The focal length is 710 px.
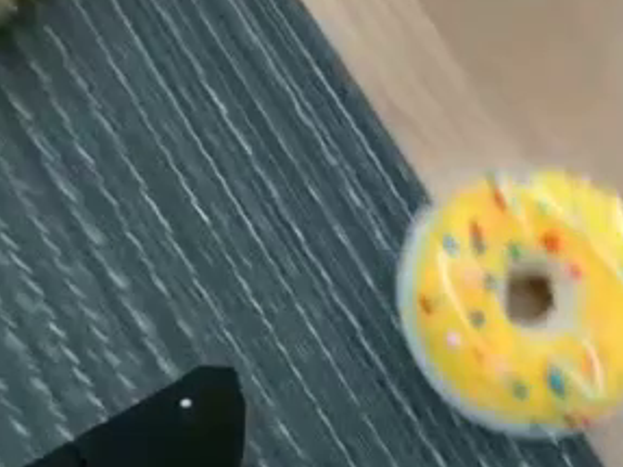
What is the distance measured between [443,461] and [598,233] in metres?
0.05

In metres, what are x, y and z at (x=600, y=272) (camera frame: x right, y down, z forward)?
(0.049, 0.007, 0.115)

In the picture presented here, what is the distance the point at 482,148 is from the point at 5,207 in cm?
9.3

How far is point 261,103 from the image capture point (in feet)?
0.47

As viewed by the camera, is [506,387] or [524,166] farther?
[524,166]

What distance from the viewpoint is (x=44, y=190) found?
0.14 m

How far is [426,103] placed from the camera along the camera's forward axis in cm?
14.3

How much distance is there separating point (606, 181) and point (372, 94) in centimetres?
5.0

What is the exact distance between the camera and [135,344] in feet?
0.44

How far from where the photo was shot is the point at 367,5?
0.486ft

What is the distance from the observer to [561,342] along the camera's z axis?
0.374 ft

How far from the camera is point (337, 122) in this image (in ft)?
0.47

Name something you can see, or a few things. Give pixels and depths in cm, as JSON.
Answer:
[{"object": "yellow sprinkled donut", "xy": [530, 298], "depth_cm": 12.0}]

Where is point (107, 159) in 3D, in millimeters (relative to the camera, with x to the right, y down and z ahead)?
(-39, -14, 143)

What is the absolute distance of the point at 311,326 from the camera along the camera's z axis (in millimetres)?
134

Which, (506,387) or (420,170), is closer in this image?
(506,387)

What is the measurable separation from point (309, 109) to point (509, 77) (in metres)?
0.04
